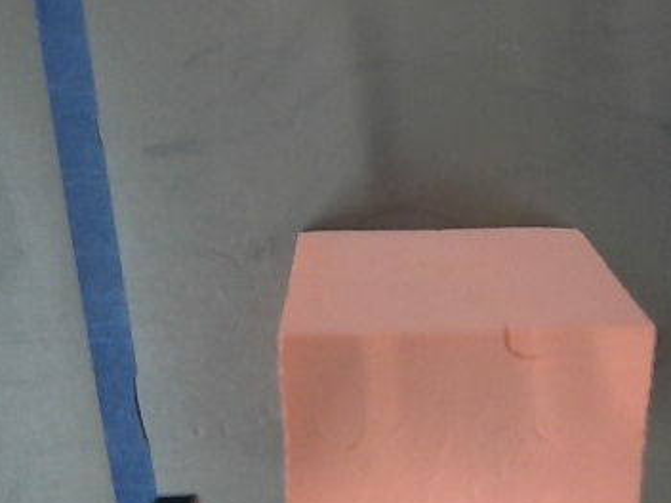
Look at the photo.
<question>Would you say the surface at [406, 109] sits under 14 centimetres away from the camera? Write 1 for yes and 0 for no.</question>
<answer>0</answer>
<question>In this image, is the surface at [605, 311] over 20 centimetres away from the camera? Write 1 for yes and 0 for no.</question>
<answer>0</answer>
<question>How far away from the viewer does the surface at [284, 122] sit (centimetres)? Digits only.</question>
<answer>18.7</answer>
